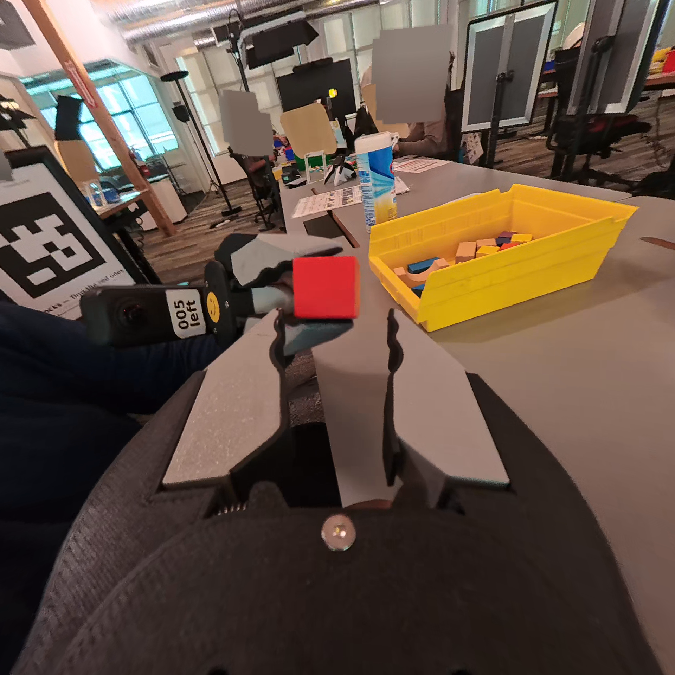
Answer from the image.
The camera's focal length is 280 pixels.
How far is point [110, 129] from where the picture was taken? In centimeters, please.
364.6 cm
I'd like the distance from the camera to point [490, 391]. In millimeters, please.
85 mm
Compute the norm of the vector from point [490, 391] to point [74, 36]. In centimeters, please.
654.9 cm
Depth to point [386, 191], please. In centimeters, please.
68.4 cm
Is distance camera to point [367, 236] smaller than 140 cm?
yep
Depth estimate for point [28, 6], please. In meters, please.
2.959 m
